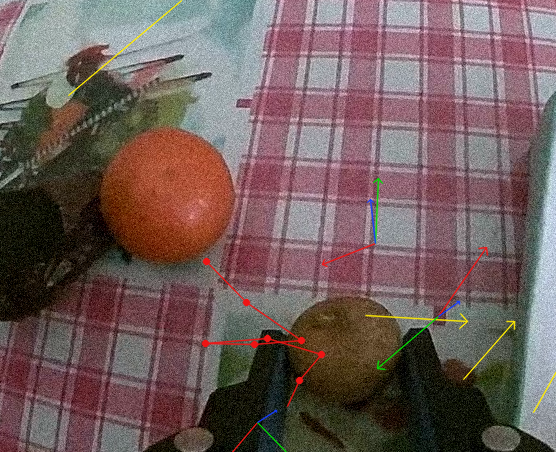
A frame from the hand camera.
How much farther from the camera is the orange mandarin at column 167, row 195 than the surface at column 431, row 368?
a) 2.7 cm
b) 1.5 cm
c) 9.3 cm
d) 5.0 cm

a) 2.7 cm

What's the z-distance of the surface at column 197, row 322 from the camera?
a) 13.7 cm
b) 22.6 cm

a) 13.7 cm

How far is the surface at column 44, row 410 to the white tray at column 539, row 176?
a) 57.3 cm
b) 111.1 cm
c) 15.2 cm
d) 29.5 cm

c) 15.2 cm

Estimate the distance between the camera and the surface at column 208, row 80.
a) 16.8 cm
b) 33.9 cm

a) 16.8 cm

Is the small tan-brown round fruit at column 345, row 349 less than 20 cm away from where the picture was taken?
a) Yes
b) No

a) Yes

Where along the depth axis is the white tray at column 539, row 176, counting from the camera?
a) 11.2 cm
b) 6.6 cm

a) 11.2 cm

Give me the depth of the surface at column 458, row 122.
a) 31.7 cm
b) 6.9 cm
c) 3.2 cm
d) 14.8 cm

d) 14.8 cm

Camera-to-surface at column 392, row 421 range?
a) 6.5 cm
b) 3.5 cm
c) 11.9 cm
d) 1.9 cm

c) 11.9 cm

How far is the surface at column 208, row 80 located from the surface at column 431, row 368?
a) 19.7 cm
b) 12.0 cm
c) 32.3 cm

b) 12.0 cm

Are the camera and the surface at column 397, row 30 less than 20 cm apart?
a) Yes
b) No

a) Yes

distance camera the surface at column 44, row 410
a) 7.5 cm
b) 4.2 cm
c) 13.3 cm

c) 13.3 cm

